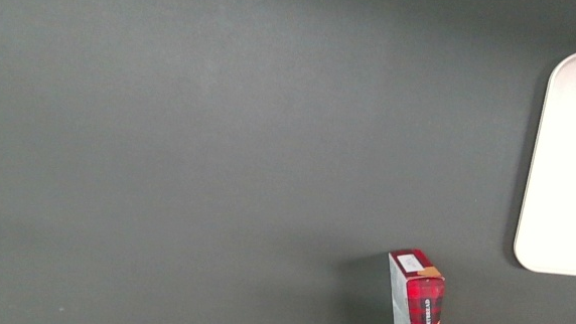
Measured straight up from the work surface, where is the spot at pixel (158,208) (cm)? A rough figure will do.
0 centimetres
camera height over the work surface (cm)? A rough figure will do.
51 centimetres
